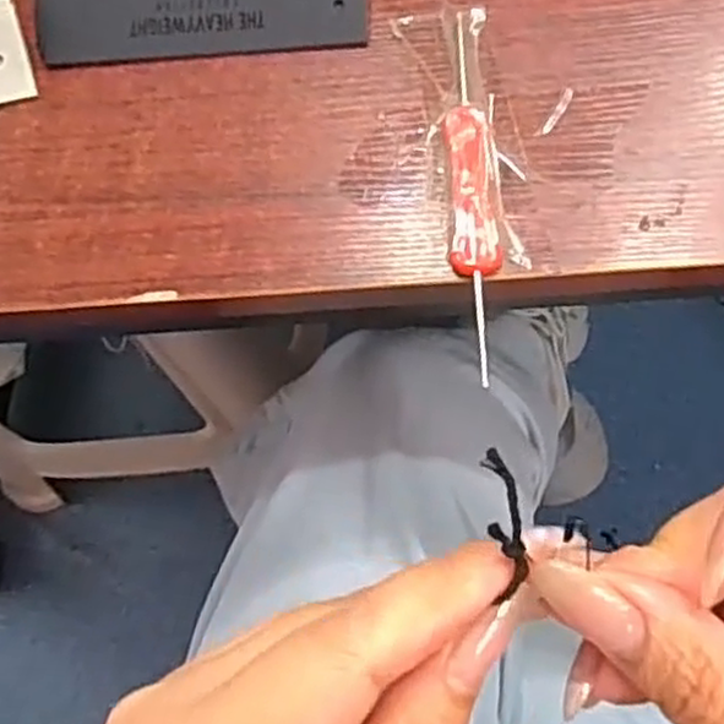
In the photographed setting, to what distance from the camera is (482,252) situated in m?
0.28

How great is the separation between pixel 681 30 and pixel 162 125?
0.652ft

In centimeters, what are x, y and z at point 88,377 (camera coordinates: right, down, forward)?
(-32.8, 1.2, 110.0)

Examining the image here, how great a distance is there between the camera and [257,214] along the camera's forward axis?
299mm

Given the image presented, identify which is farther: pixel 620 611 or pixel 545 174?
pixel 545 174

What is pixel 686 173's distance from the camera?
0.28 meters

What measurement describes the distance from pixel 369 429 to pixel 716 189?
0.18 m

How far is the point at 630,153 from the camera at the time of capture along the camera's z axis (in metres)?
0.29

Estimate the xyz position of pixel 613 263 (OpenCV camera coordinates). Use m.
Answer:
(0.082, -0.032, 0.274)

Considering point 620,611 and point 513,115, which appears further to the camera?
point 513,115

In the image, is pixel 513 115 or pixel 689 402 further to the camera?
pixel 689 402

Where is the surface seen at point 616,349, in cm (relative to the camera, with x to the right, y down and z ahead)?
(29.8, -1.7, 99.2)

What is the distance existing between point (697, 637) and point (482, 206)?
0.17 m

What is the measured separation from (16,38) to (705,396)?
864 mm

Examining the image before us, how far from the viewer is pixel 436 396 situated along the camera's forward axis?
39.9 cm

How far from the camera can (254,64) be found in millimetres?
327

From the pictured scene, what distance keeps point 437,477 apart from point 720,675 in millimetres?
241

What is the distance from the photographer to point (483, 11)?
32.0 cm

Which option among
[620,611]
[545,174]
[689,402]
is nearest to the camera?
[620,611]

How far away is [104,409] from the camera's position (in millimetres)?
1107

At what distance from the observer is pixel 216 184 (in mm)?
306

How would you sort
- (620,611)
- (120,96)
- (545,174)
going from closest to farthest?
1. (620,611)
2. (545,174)
3. (120,96)
